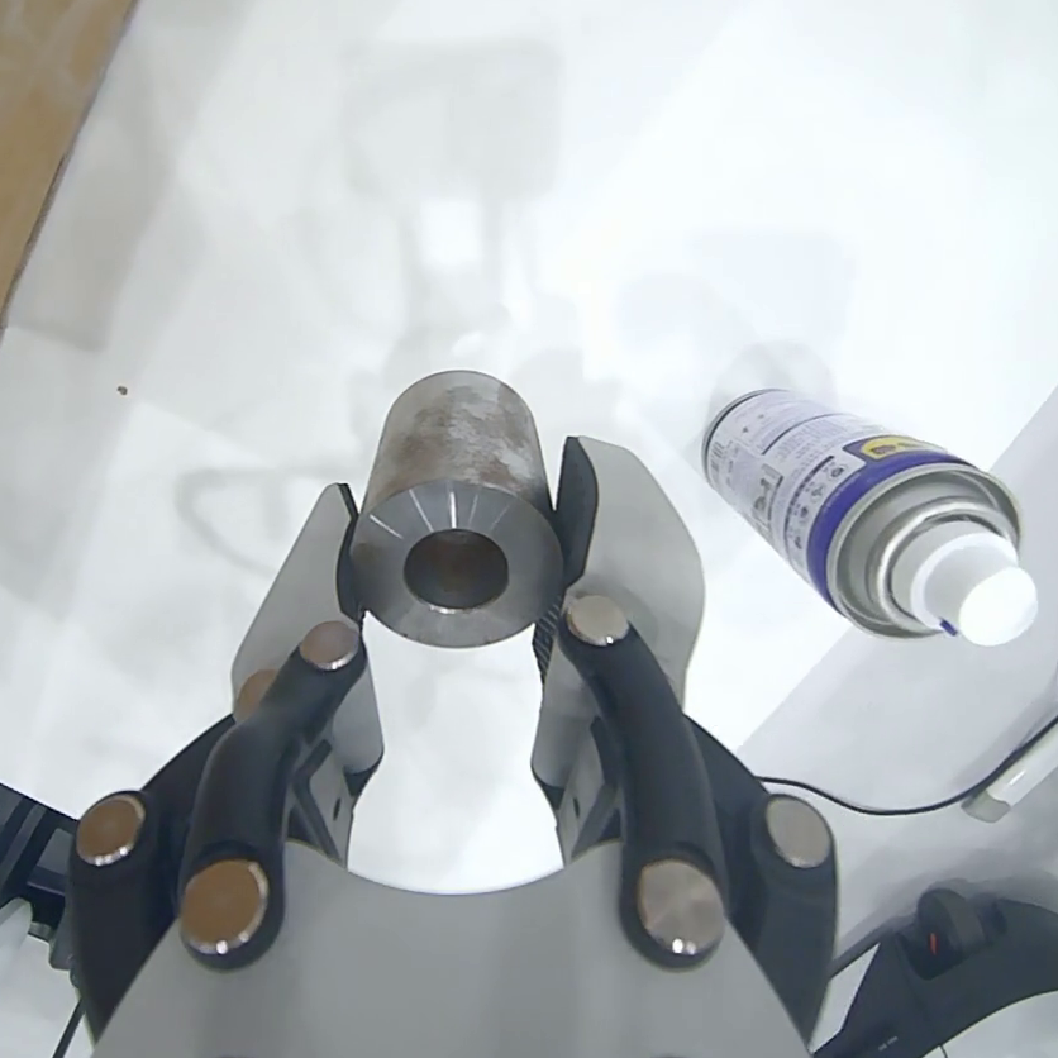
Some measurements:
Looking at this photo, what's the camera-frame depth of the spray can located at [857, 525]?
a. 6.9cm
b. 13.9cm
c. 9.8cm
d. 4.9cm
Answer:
b. 13.9cm
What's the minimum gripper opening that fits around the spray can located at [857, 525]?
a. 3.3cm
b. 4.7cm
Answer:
b. 4.7cm
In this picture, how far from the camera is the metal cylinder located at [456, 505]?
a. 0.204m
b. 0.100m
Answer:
b. 0.100m
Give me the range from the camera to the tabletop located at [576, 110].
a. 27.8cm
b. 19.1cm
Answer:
b. 19.1cm
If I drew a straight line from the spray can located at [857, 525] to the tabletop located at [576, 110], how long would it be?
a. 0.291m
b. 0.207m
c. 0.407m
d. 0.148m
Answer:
d. 0.148m
